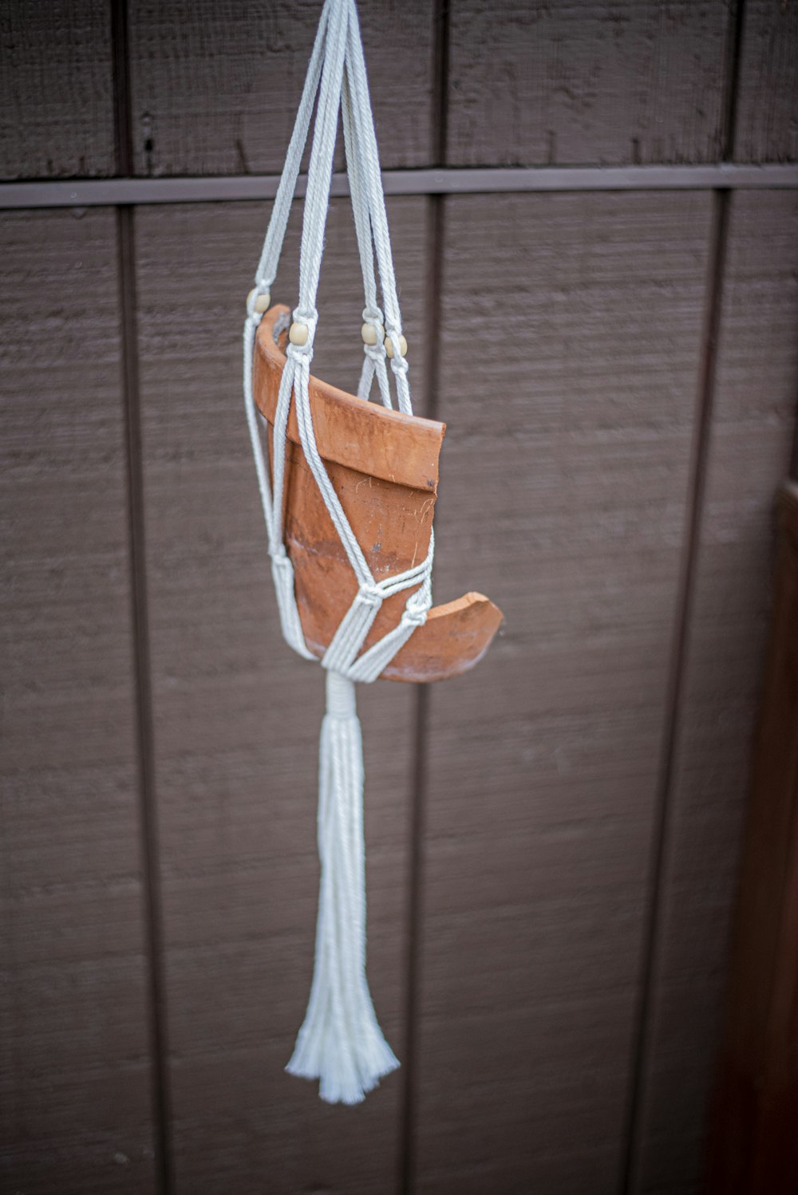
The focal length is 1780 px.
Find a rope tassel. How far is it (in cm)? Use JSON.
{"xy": [343, 921], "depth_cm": 103.3}
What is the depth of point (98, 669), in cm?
110.7
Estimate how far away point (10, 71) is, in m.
0.992
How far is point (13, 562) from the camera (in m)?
1.072
